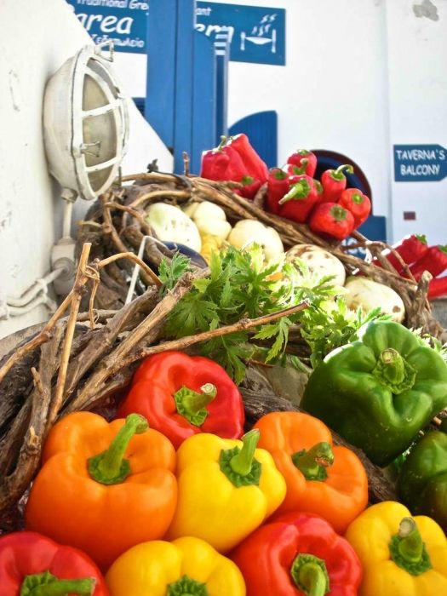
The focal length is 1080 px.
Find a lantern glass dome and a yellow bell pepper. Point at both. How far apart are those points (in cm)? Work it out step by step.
Lantern glass dome: at (84, 123), depth ≈ 134.2 cm
Yellow bell pepper: at (224, 489), depth ≈ 73.4 cm
Difference in the image plane ≈ 38.8 cm
Depth difference = 134.2 − 73.4 = 60.8 cm
Total distance = √(difference in the image plane² + depth difference²) = √(38.8² + 60.8²) = 72.1 cm
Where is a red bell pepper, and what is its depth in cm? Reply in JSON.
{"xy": [185, 398], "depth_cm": 80.6}
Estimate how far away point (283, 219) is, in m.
1.581
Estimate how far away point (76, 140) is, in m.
1.313
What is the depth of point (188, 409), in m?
0.803
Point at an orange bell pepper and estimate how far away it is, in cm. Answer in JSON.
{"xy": [104, 485], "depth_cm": 72.3}
